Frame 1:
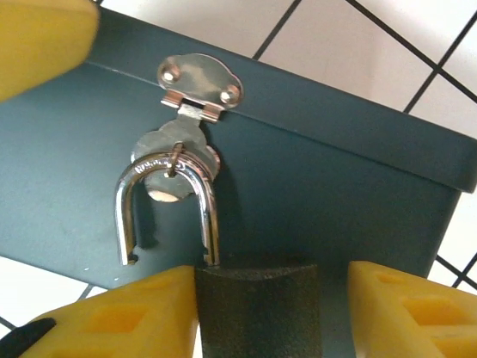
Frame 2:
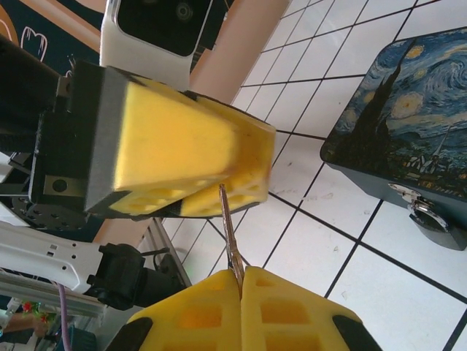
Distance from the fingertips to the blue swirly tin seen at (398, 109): 19.8 centimetres.
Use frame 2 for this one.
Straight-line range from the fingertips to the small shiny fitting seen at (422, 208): 17.0 centimetres.
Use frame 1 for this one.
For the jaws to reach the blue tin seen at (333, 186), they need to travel 1.7 centimetres right, 2.2 centimetres up and 1.3 centimetres forward.
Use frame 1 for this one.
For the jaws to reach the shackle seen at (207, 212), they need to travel 1.7 centimetres left, 1.9 centimetres up and 0.5 centimetres forward.
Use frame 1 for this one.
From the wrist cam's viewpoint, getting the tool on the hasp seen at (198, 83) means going up.
